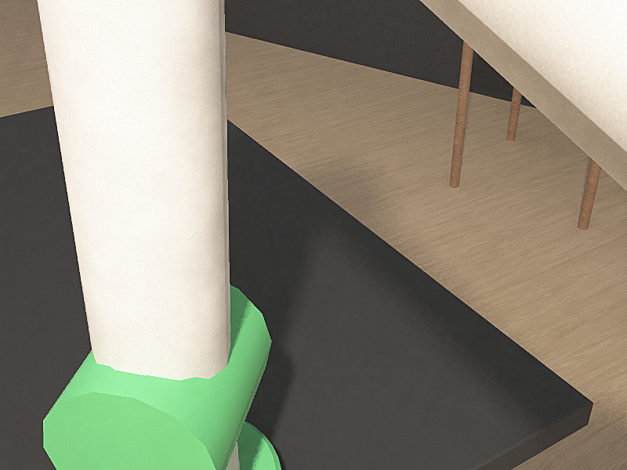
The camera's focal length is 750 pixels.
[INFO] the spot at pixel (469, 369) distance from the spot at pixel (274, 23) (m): 2.756
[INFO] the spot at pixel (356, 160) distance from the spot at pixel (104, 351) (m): 1.939
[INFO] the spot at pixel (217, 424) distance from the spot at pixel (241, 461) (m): 0.121
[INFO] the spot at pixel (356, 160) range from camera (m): 2.305
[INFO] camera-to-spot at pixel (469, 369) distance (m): 0.646
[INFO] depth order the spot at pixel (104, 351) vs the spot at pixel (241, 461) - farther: spot at pixel (241, 461)
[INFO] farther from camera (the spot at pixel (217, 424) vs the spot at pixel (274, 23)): spot at pixel (274, 23)
